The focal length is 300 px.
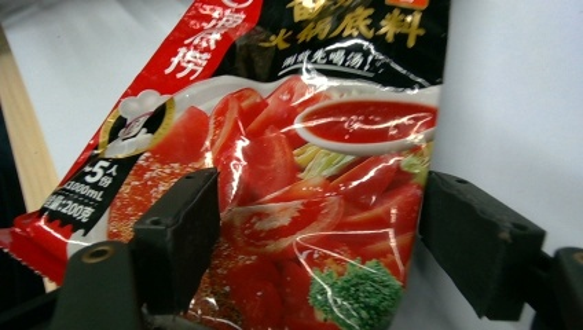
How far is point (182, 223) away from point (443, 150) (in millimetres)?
107

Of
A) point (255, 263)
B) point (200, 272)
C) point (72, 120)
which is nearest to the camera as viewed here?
point (200, 272)

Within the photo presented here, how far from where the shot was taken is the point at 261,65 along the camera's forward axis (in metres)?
0.136

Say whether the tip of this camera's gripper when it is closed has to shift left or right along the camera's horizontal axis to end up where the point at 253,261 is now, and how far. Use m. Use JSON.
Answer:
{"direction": "left", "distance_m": 0.021}

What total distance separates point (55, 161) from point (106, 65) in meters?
0.080

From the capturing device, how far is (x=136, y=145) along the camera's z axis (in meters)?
0.126

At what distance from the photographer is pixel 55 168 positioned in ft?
0.597

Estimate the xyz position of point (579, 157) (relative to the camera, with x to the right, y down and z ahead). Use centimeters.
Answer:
(10.7, -0.3, 11.0)

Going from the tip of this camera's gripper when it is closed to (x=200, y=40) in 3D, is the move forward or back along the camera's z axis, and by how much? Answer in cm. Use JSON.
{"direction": "forward", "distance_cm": 4.1}

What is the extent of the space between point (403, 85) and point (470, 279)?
0.232ft

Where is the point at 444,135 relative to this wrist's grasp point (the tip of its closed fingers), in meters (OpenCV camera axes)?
(0.057, -0.019, 0.015)

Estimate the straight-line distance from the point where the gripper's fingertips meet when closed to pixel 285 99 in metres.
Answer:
0.035

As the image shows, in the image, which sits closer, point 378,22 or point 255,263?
point 255,263

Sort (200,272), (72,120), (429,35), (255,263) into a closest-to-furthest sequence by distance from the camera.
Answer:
1. (200,272)
2. (255,263)
3. (429,35)
4. (72,120)

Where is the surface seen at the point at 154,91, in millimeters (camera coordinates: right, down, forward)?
(-64, -34, 139)

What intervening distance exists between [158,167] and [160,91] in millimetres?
40

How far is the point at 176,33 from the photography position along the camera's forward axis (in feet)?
0.523

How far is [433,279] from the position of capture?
0.340 ft

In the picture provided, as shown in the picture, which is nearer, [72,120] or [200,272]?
[200,272]

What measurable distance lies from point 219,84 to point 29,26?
294 millimetres

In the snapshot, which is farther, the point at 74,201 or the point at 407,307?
the point at 74,201

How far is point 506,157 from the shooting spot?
117 millimetres

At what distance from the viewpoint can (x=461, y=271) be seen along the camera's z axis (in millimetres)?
73

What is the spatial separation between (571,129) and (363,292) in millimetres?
104

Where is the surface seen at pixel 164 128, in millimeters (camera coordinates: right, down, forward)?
(-53, -15, 124)

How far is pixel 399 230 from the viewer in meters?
0.094

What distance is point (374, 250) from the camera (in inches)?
3.69
